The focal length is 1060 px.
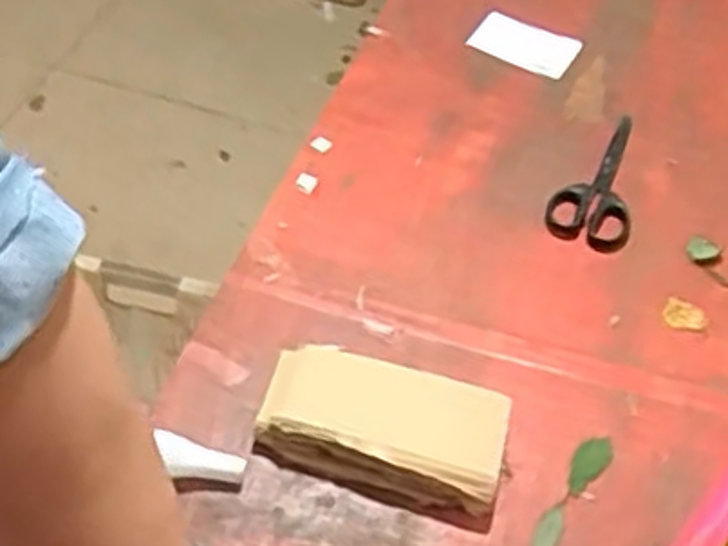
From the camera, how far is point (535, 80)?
987 millimetres

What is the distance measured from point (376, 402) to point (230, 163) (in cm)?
141.5

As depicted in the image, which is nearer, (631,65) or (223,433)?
(223,433)

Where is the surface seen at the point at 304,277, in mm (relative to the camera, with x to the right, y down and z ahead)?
(-44, 3, 782)

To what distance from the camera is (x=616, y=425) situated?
2.377 feet

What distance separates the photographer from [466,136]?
89.4cm

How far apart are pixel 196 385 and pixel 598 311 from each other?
300 mm

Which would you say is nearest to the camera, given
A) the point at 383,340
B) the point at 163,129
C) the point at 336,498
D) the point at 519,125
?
the point at 336,498

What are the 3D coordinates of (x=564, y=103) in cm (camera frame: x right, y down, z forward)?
(18.2, -15.4, 97.0)

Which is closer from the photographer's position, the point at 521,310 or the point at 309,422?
the point at 309,422

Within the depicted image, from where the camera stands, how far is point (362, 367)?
70.6 cm

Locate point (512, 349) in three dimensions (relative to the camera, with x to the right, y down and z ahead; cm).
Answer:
(10.4, 5.4, 75.7)

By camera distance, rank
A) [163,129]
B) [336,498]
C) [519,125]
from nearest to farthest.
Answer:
[336,498]
[519,125]
[163,129]

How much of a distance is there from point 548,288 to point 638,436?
5.18 inches

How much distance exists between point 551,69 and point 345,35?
134.1 cm

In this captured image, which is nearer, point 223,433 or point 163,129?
point 223,433

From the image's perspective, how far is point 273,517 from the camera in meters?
0.65

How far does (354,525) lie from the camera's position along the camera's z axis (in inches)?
25.75

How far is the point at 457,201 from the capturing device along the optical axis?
0.85 m

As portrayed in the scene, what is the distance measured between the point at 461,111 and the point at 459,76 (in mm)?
55

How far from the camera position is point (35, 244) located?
0.36 metres

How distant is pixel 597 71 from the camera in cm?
99.9

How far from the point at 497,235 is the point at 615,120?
203 millimetres
